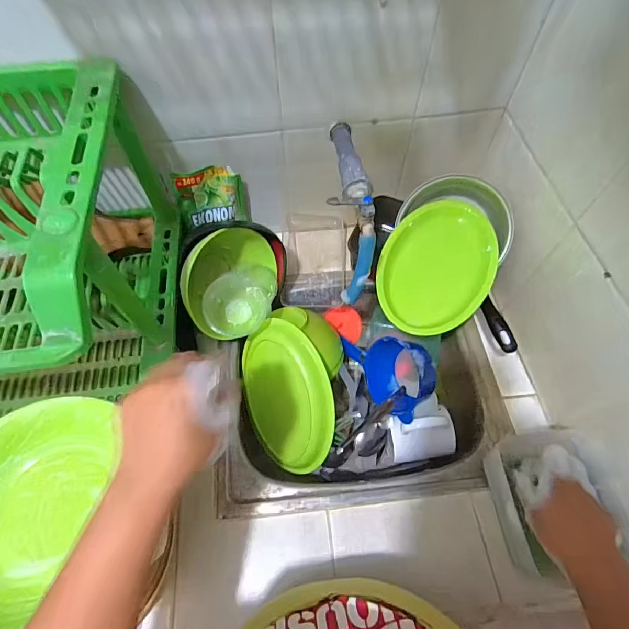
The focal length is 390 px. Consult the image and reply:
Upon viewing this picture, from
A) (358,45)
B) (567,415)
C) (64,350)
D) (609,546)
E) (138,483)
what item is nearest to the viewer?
(138,483)

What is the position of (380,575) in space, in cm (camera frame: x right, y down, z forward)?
(8.3, 32.6, 48.3)

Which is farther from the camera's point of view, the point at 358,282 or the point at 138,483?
the point at 358,282

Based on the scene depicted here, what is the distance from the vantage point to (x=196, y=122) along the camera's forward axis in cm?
54.2

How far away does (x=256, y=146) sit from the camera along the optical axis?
68.6 centimetres

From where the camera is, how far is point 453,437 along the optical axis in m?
0.59

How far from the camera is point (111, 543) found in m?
0.27

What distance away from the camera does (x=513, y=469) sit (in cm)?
51.7

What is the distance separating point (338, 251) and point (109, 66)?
0.44m

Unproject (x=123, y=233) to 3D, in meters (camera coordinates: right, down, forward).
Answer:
(-0.319, -0.135, 0.643)

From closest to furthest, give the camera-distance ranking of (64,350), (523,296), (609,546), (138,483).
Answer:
(138,483)
(64,350)
(609,546)
(523,296)

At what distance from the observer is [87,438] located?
433 millimetres

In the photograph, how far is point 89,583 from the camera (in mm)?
256

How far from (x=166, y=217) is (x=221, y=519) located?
463 mm

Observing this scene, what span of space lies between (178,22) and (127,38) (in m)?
0.06

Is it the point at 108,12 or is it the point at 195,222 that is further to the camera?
the point at 195,222

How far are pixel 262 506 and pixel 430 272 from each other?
405mm

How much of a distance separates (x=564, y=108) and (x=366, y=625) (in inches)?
23.45

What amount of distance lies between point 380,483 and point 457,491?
0.345ft

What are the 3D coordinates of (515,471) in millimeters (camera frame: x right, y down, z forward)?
(263, 206, 506)

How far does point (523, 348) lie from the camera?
0.61 m

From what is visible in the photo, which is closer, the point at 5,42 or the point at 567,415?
the point at 567,415

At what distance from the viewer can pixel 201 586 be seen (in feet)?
1.58
